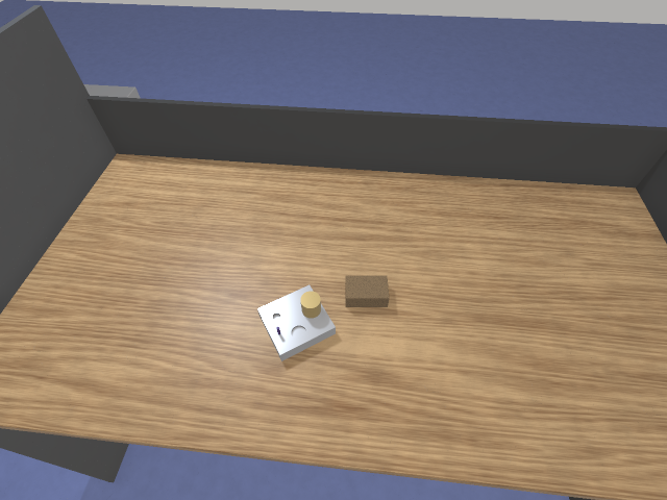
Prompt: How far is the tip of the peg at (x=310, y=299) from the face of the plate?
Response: roughly 1.9 inches

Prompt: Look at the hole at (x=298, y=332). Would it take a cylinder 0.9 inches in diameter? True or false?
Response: true

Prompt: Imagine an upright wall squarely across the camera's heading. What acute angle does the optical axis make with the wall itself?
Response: roughly 38°

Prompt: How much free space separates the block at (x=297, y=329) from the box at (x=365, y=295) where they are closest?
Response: roughly 2.3 inches

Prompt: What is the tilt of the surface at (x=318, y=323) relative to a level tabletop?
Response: roughly 1°

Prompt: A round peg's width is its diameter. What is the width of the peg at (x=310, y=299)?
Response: roughly 1.9 inches

